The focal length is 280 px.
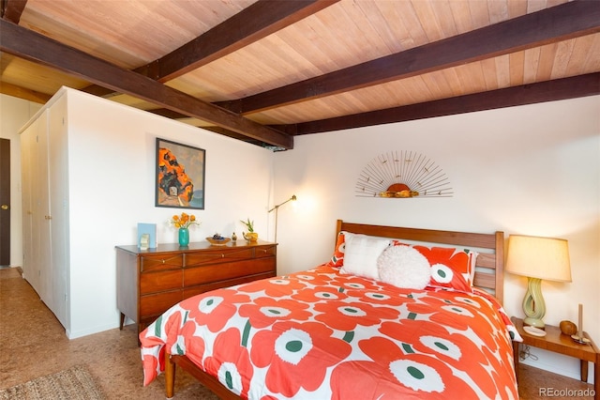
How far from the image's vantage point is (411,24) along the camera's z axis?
5.82ft

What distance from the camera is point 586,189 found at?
227 cm

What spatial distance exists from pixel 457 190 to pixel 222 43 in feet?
8.28

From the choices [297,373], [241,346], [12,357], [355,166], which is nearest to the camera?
[297,373]

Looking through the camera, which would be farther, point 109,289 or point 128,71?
point 109,289

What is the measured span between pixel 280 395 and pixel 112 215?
8.25 feet

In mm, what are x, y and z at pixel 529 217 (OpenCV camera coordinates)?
(2044, 155, 2479)

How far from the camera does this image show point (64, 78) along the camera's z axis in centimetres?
350

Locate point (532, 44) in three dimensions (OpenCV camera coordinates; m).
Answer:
(1.38, -0.92, 1.65)

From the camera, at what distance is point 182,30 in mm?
1942

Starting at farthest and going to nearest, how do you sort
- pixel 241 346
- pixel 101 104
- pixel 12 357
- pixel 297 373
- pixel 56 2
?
pixel 101 104
pixel 12 357
pixel 56 2
pixel 241 346
pixel 297 373

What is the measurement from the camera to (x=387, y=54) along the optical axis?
213 cm

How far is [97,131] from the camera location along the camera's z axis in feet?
8.82

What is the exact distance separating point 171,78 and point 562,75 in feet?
10.7

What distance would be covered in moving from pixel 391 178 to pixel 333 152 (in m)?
0.89

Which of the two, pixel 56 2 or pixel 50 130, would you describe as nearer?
pixel 56 2

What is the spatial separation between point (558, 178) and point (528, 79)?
0.89 meters

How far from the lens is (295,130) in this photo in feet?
13.6

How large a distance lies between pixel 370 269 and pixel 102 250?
103 inches

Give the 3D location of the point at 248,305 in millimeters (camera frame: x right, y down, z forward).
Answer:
(-314, 649, 1711)

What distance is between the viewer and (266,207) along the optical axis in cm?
444

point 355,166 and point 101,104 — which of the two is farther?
point 355,166

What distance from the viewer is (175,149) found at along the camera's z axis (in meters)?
3.27
